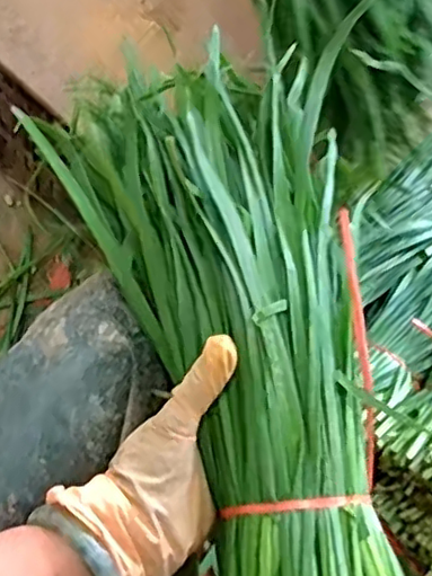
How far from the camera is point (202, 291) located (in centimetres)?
40.3

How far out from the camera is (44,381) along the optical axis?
390mm

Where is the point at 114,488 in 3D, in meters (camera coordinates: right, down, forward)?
(-0.056, 0.107, 0.361)

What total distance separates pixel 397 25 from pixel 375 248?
363mm

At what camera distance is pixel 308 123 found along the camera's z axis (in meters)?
0.444

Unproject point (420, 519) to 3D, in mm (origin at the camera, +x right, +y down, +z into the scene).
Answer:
(212, 245, 785)

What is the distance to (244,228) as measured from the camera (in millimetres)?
400

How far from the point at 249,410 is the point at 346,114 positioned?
0.303 meters

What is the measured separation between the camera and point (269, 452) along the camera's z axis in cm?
36.9

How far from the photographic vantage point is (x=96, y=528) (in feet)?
1.125

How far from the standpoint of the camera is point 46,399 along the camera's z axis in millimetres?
387

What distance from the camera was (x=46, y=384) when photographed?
0.390m

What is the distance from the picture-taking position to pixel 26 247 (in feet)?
2.867

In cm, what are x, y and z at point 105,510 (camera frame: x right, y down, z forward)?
(-5.9, 11.5, 35.3)
